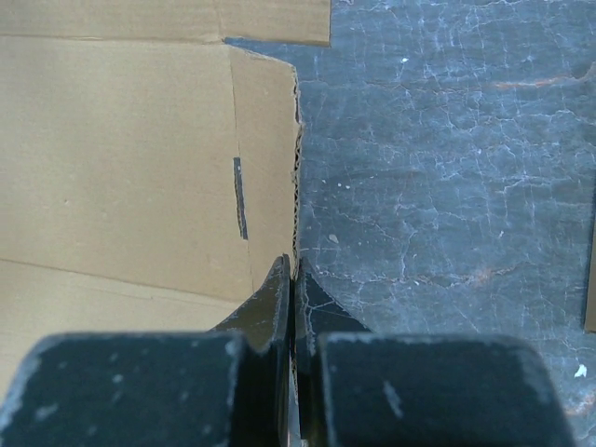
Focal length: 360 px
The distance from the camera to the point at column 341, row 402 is 0.033 m.
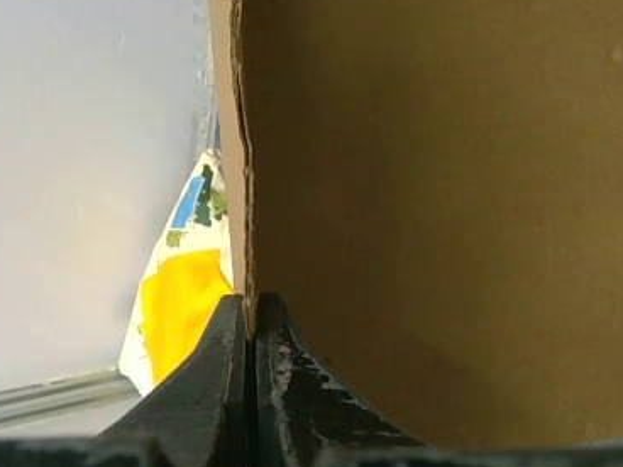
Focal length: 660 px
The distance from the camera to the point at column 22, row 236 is 0.652 m.
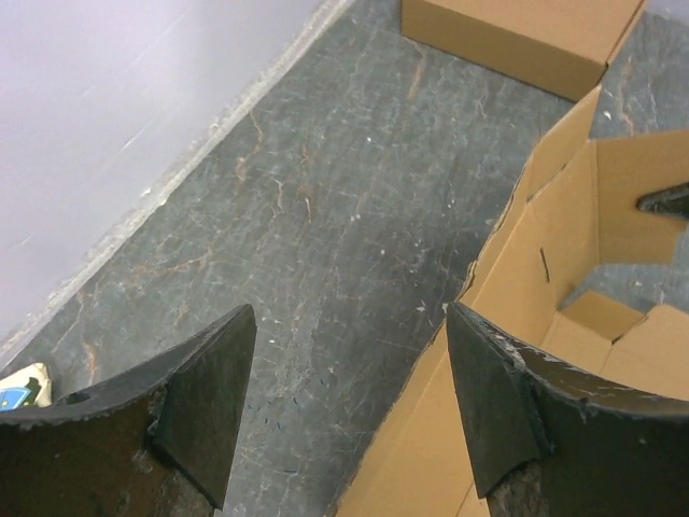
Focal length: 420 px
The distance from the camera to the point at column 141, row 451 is 0.070 m.
